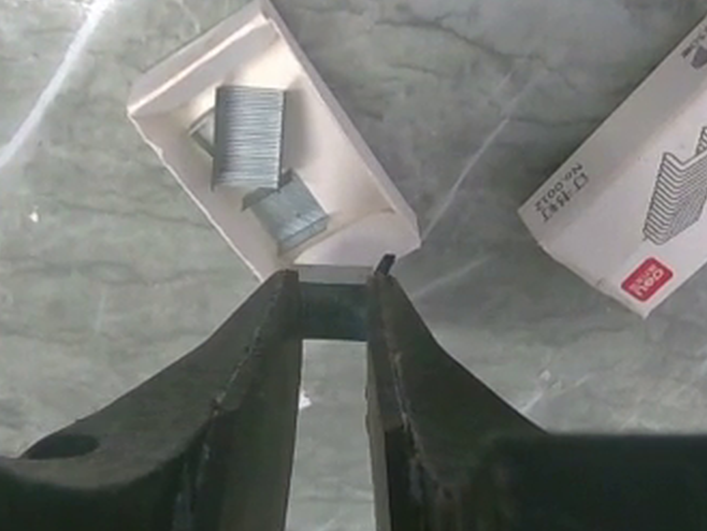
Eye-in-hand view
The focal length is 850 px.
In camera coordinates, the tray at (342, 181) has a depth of 167 mm.
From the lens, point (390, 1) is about 149 mm away.
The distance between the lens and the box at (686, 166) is 151 mm.
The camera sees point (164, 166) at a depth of 164 mm.
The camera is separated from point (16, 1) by 146 mm.
